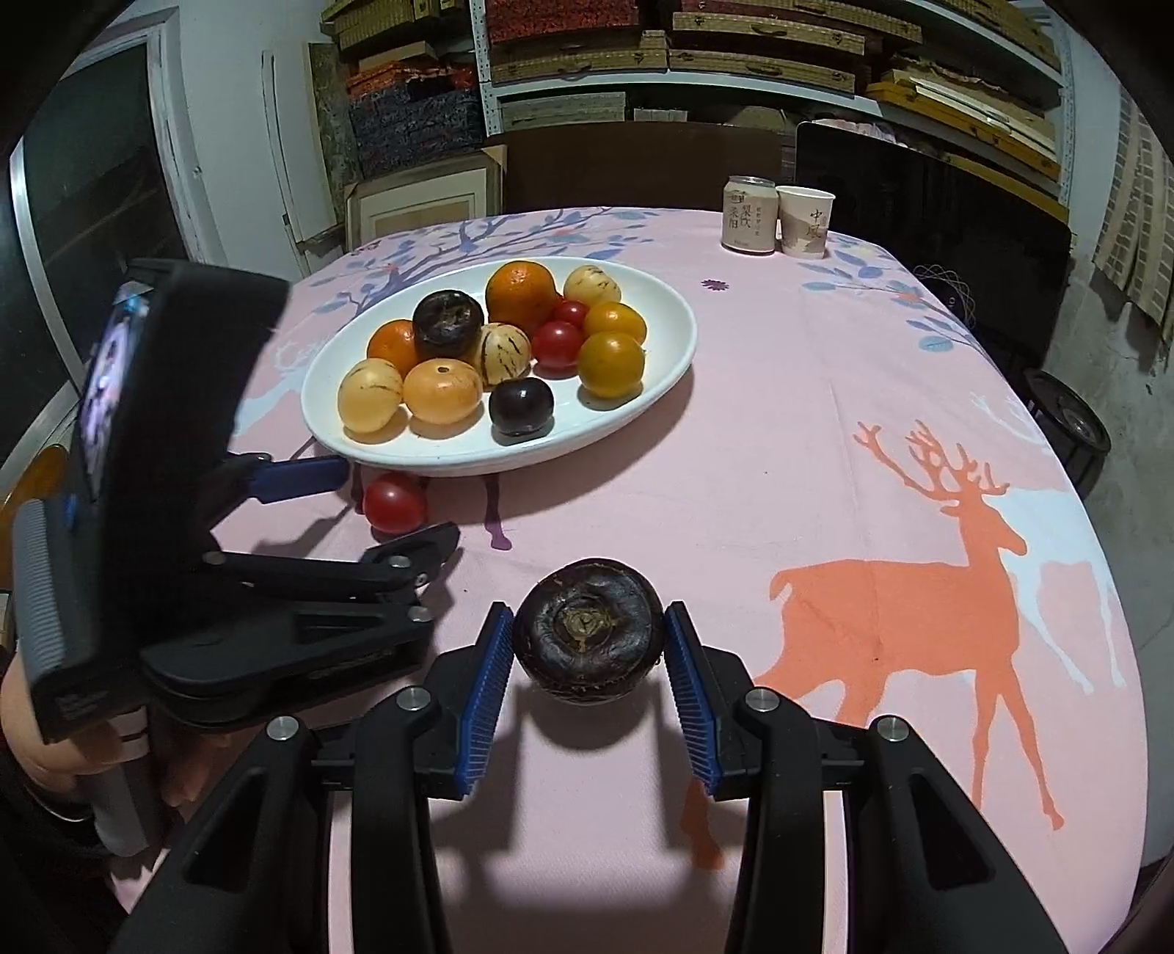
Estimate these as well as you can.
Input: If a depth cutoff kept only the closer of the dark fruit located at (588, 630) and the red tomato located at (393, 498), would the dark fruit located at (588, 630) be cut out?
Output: no
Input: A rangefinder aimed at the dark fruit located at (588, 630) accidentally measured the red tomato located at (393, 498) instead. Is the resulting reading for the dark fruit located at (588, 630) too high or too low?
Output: too high
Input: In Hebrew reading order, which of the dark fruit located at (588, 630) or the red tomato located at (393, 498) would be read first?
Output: the dark fruit
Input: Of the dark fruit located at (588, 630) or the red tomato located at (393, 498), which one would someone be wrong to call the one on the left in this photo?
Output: the dark fruit
